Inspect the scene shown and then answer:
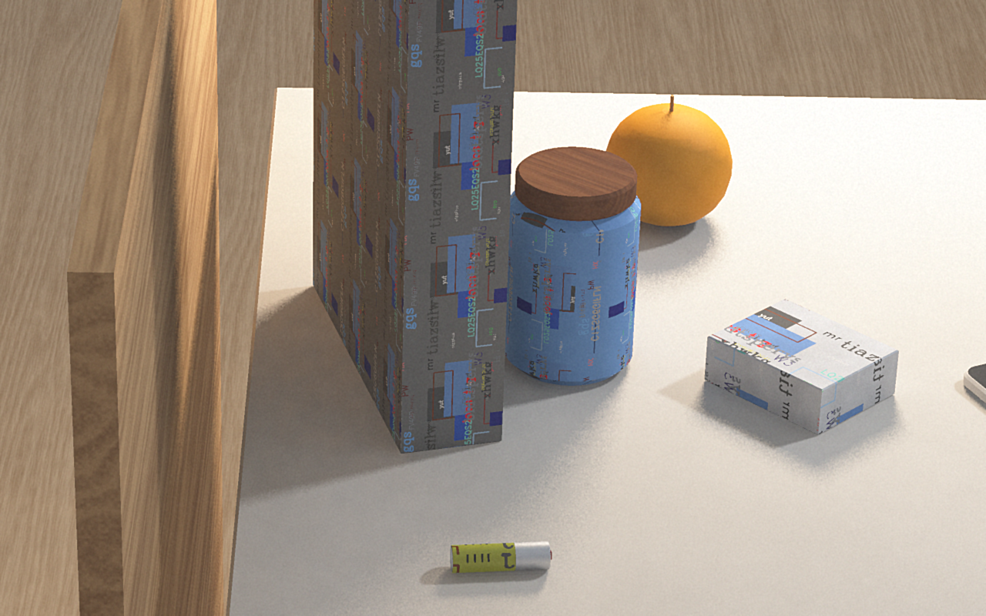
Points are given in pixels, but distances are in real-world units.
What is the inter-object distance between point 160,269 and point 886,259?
0.51 meters

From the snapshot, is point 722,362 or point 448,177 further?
point 722,362

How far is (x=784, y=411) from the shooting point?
1.78 meters

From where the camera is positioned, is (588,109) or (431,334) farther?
(588,109)

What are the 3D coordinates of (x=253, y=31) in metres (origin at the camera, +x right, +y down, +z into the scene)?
(-0.321, -0.370, 4.334)

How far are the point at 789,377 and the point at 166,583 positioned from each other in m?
0.36

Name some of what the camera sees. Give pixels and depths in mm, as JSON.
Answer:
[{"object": "box", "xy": [801, 366], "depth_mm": 1782}]

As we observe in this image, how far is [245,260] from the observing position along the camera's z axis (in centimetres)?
375.0

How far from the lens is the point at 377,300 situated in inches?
69.12

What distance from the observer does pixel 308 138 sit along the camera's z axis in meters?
2.09

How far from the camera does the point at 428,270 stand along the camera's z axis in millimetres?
1693

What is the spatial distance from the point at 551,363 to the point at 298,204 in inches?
10.67

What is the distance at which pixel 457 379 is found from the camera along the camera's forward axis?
5.676ft

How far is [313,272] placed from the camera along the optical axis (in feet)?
6.25

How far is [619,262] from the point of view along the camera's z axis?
1.78 m

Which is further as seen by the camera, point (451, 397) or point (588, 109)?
point (588, 109)

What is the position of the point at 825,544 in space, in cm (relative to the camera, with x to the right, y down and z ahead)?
(17.2, 12.2, 167.5)

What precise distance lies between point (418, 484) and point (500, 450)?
0.06 meters
